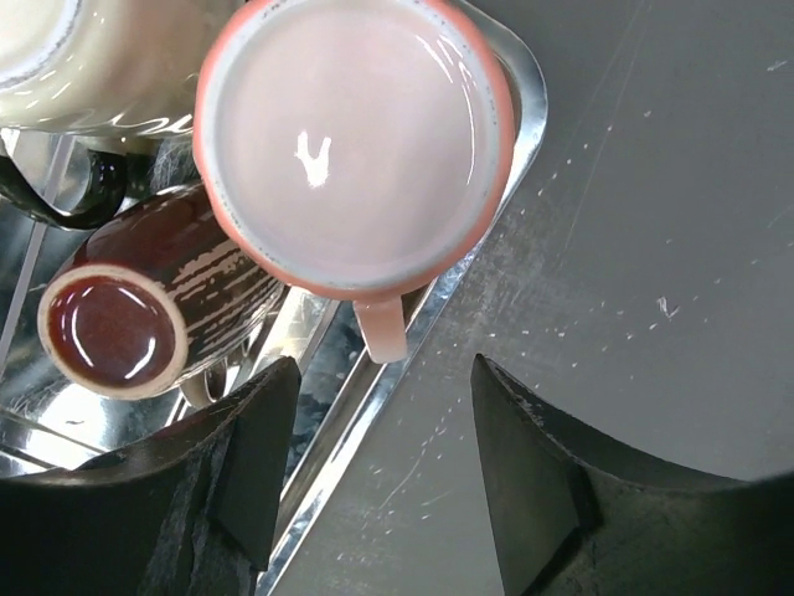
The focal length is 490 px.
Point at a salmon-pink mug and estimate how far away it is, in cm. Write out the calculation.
Pixel: (354, 123)
Endpoints: (211, 51), (486, 230)
Size in pixels = √((486 - 211)² + (230 - 51)²) = 328 px
Actual size ≈ 7.8 cm
Distance = focal length × actual size / size in pixels = 490 × 7.8 / 328 = 11.7 cm
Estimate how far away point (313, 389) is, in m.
0.237
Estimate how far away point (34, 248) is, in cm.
21.4
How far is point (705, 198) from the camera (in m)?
0.209
